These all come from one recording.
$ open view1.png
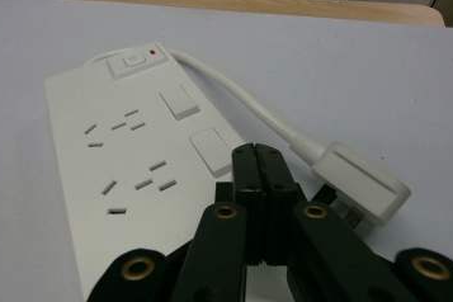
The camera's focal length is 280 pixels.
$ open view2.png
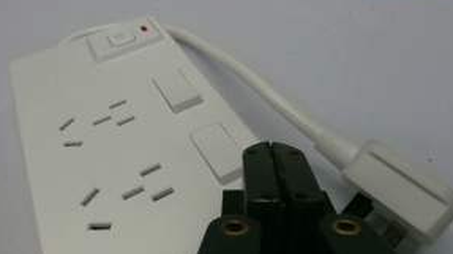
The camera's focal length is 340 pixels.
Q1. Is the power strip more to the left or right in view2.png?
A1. Left.

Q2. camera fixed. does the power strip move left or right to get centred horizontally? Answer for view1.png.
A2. Right.

